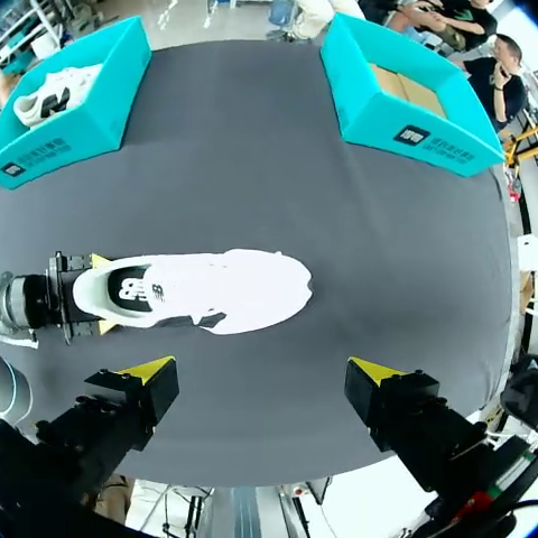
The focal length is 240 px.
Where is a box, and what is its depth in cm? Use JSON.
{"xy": [426, 117], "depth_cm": 23.0}
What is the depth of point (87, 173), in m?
0.31
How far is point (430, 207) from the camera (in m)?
0.36
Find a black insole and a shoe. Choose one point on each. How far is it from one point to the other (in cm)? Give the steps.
Black insole: at (124, 279), depth ≈ 27.2 cm
Shoe: at (234, 291), depth ≈ 25.6 cm
Difference across the image ≈ 15.1 cm
Depth difference = 27.2 − 25.6 = 1.6 cm
Distance = √(difference across the image² + depth difference²) = √(15.1² + 1.6²) = 15.2 cm
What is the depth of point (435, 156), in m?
0.33
